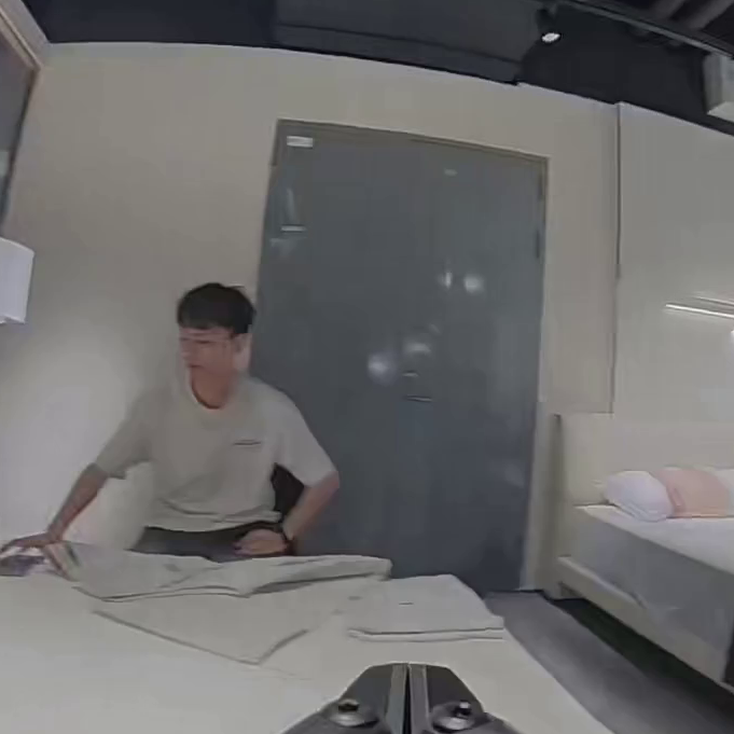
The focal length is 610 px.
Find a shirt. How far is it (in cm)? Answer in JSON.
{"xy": [212, 462], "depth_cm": 161.0}
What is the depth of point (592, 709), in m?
1.82
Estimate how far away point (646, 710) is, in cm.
179.0
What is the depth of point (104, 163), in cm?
266.0
